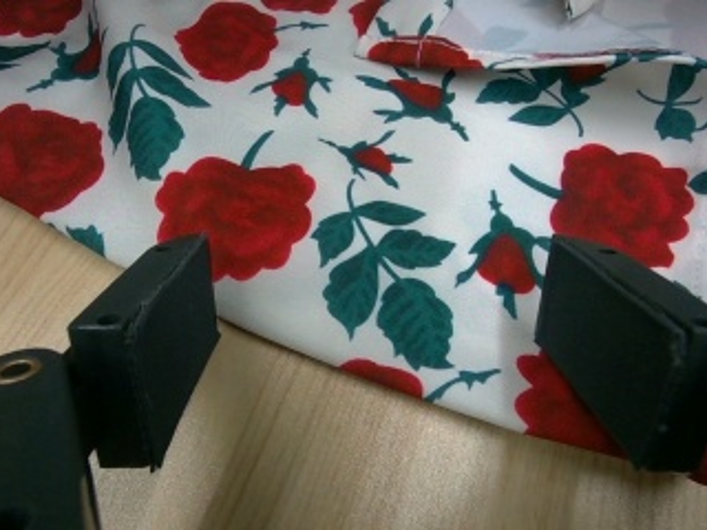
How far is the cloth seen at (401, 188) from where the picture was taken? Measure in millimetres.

roughly 118 mm

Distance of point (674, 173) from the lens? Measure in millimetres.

roughly 123 mm

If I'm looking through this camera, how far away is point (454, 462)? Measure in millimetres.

roughly 93 mm

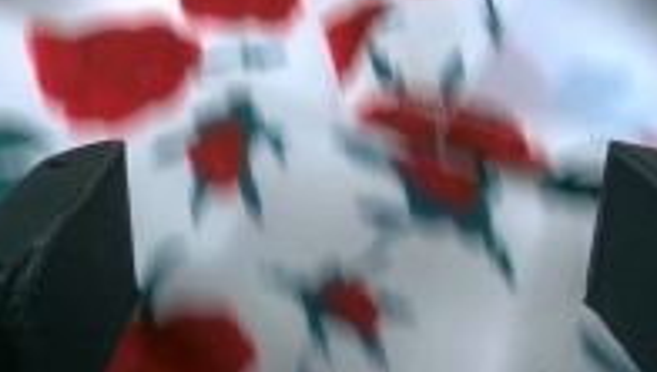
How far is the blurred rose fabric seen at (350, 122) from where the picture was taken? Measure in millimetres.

roughly 125 mm

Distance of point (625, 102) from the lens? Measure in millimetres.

roughly 116 mm

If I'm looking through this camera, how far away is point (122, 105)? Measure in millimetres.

roughly 129 mm

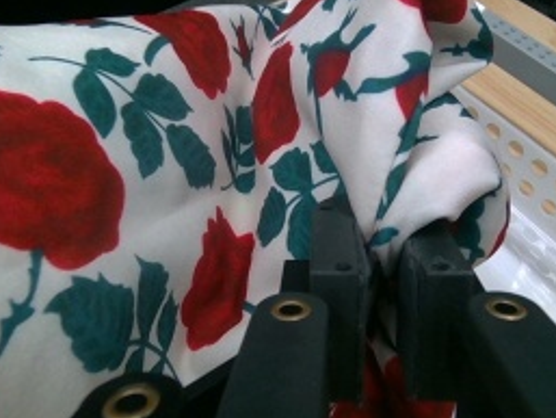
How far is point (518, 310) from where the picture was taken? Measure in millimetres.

roughly 65 mm

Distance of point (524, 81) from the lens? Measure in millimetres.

roughly 189 mm

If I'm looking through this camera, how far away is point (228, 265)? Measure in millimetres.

roughly 116 mm

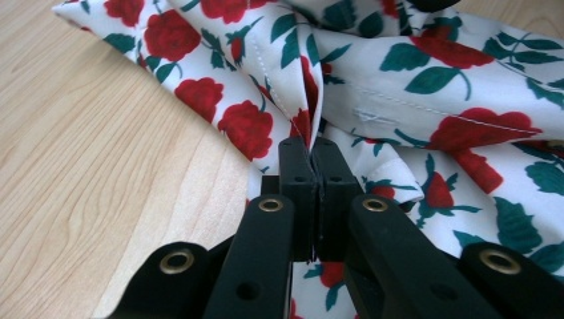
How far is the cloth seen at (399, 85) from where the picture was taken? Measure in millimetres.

roughly 110 mm

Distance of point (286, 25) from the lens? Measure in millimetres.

roughly 121 mm

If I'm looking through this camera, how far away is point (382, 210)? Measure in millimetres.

roughly 71 mm

